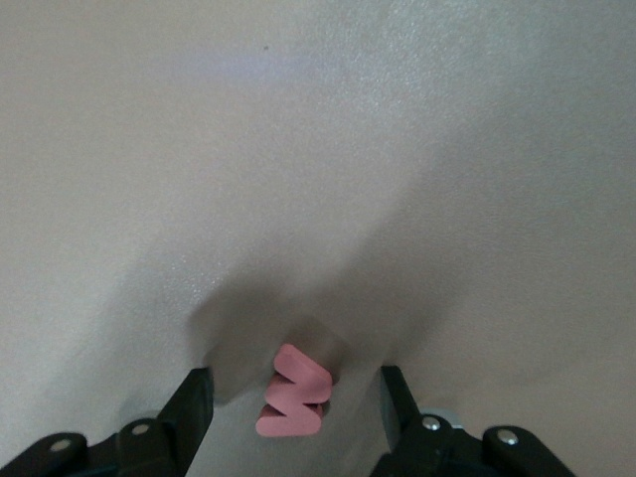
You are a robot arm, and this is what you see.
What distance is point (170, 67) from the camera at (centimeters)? The depth is 13.7 centimeters.
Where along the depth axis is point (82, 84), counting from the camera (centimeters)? Around 13.9 centimeters.
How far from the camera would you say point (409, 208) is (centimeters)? The camera is 14.0 centimeters from point (409, 208).
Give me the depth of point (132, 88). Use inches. Estimated at 5.5 inches.
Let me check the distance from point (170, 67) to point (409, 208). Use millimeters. roughly 100 millimeters
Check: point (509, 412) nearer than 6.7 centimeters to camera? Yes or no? no
